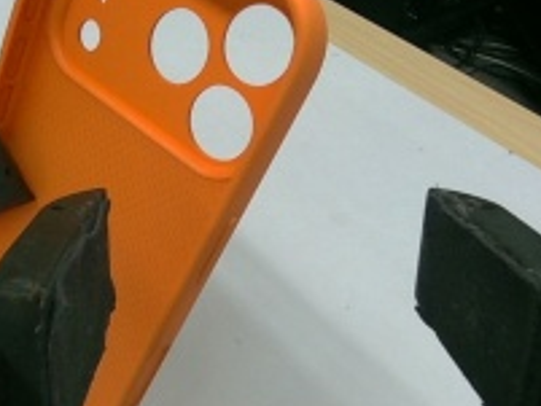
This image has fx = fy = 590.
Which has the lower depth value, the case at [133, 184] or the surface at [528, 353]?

the surface at [528, 353]

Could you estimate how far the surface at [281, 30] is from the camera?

46.7 cm

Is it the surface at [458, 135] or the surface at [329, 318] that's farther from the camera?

the surface at [458, 135]

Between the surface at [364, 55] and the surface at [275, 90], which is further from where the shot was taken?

the surface at [364, 55]

